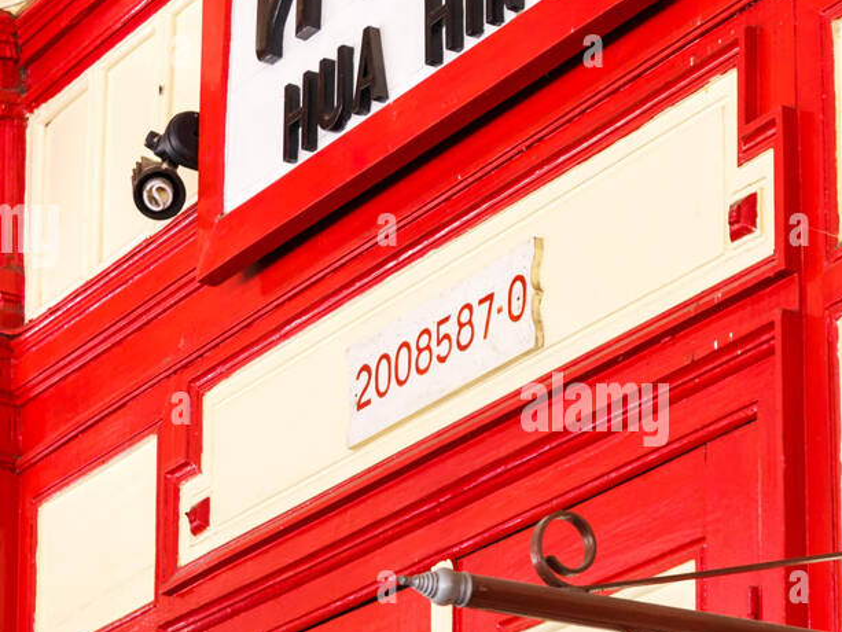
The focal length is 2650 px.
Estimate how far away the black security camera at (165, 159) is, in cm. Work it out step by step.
Edge pixels: (188, 110), (148, 218)
Real size ≈ 23.2 cm
Size in pixels = √((188 - 148)² + (218 - 110)²) = 115 px
Distance = focal length · real size / size in pixels = 2650 · 23.2 / 115 = 534.6 cm
